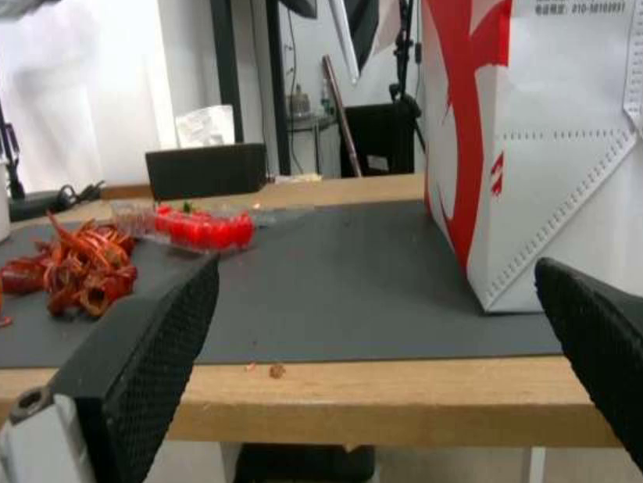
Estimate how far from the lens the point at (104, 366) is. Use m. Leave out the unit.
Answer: 0.077
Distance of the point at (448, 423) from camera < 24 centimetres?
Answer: yes
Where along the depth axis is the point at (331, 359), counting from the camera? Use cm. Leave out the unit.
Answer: 23.0
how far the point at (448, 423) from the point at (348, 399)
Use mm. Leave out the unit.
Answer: 52
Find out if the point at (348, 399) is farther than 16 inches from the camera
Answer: no
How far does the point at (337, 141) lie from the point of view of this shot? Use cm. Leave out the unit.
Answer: 294.6
